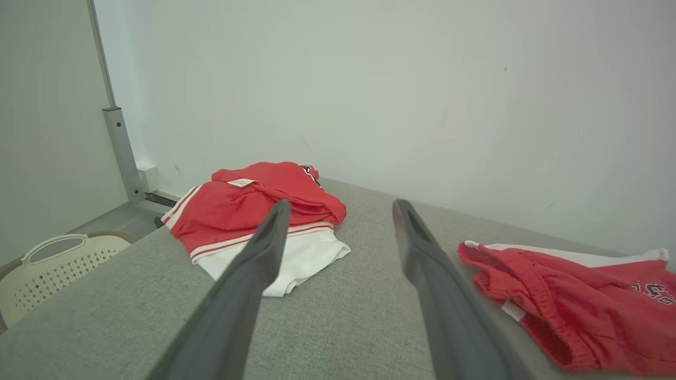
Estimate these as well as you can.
Q: The point at (446, 214) and the garment at (570, 295): which of them is farther from the lens?
A: the point at (446, 214)
Q: Which of the two, the point at (328, 367) or the point at (181, 142), is further from the camera?
A: Probably the point at (181, 142).
Q: distance the garment at (570, 295) and the point at (328, 367)
Give it in millimetres.
A: They're about 208 mm apart.
